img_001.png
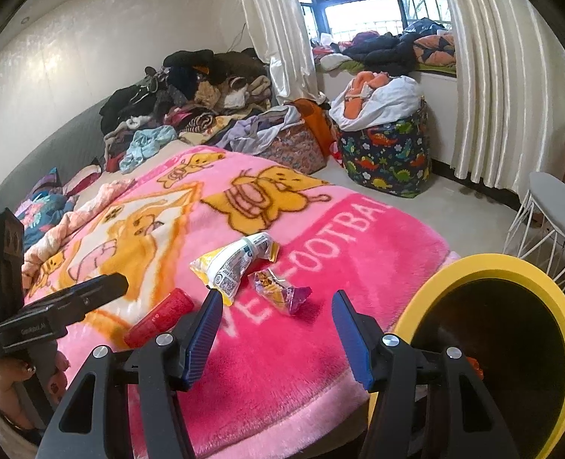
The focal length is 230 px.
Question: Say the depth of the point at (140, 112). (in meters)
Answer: around 1.296 m

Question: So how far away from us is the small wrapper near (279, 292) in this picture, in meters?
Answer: around 0.217 m

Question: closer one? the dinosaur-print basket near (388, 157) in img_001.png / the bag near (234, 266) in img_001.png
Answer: the bag

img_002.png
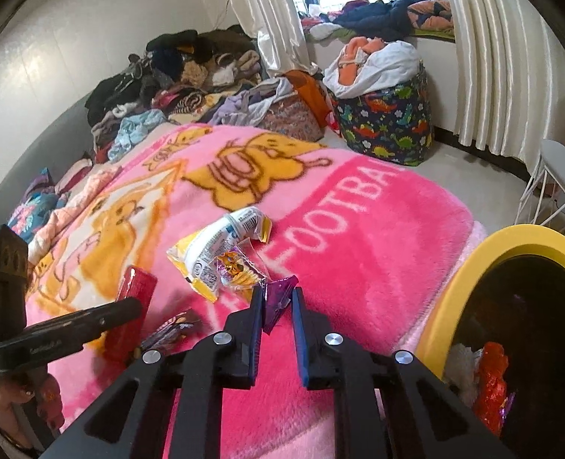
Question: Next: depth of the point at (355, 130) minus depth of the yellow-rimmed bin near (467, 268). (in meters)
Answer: around 0.942 m

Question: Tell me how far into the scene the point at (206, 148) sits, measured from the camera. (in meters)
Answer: around 0.447 m

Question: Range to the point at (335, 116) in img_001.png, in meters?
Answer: around 1.038 m

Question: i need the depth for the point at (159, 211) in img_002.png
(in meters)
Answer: around 0.307 m

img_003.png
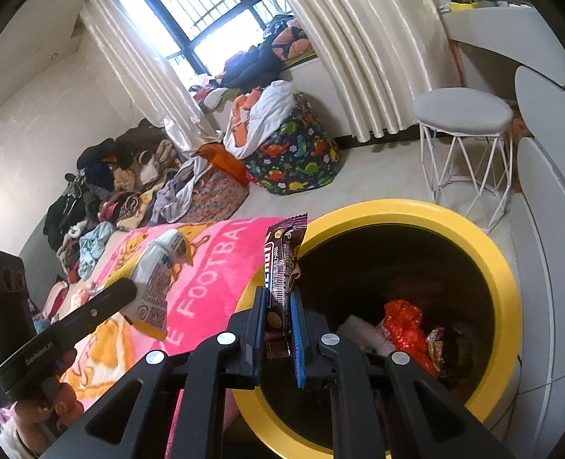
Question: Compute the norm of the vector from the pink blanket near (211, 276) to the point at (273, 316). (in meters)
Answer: around 0.270 m

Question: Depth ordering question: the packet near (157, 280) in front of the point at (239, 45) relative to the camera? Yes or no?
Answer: yes

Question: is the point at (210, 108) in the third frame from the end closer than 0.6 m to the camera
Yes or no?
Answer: no

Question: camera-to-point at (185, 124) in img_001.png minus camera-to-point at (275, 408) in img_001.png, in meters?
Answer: around 1.309 m

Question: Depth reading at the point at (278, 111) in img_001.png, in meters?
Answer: around 1.424 m

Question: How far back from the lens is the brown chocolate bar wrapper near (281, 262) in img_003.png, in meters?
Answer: around 0.127 m

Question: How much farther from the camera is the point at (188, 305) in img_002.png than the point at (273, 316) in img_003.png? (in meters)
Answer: 0.083 m

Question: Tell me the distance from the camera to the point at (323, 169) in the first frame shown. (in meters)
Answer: around 1.527 m

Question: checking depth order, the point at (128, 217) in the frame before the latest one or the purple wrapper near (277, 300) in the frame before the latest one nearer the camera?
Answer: the purple wrapper near (277, 300) in the frame before the latest one

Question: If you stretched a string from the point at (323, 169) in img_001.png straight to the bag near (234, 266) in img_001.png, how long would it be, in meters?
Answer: around 1.392 m

